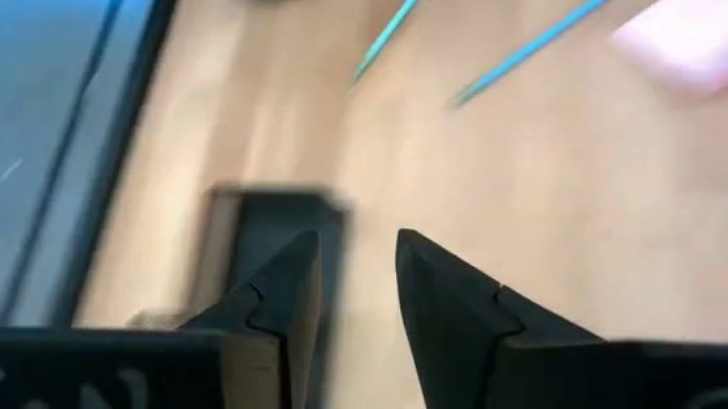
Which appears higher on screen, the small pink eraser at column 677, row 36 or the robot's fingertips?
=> the small pink eraser at column 677, row 36
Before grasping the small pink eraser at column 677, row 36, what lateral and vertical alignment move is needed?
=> right: 25.1cm; up: 4.8cm
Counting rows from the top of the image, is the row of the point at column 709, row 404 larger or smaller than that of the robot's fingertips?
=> larger
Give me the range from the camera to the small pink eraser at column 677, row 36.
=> about 30.4cm
